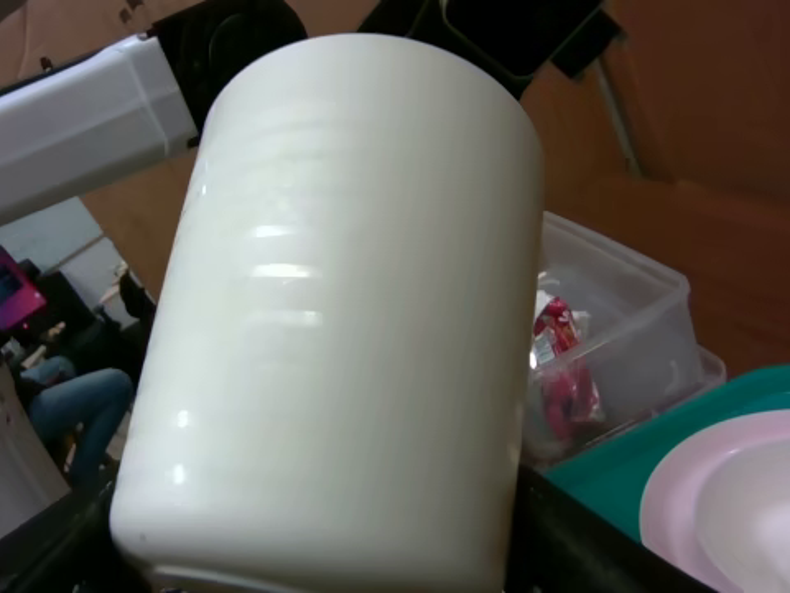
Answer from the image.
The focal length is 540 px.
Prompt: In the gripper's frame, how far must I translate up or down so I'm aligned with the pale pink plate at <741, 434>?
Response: down: 17.7 centimetres

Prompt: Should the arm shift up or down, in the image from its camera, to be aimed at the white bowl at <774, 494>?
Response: down

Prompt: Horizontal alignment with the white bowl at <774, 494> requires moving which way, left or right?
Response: right

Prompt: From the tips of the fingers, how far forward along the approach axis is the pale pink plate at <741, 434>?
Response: 23.3 centimetres

